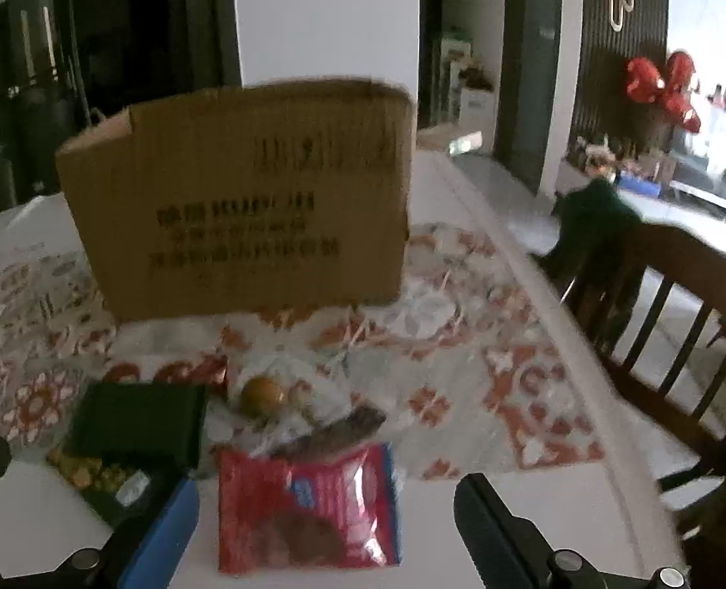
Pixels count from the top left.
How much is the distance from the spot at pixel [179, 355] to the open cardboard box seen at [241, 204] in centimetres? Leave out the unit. 11.2
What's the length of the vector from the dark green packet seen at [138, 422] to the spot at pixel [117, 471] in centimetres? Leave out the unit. 3.0
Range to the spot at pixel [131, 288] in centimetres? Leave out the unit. 26.6
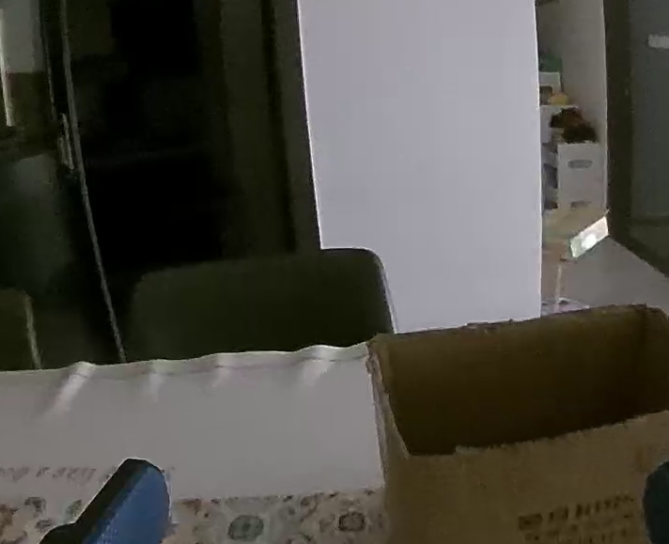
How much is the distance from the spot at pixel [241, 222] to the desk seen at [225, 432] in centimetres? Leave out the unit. 114.1
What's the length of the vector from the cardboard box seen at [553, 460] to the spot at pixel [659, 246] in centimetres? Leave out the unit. 309.3
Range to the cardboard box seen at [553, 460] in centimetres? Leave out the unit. 28.8
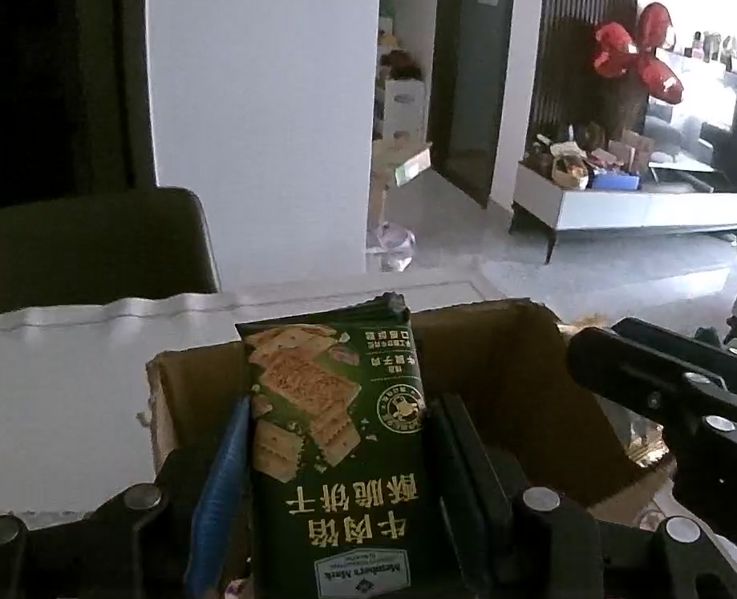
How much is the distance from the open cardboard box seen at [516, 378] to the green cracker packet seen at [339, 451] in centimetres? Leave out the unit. 24.4
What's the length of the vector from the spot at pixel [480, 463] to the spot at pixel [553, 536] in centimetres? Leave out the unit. 2.7
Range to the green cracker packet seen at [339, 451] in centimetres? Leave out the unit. 11.4
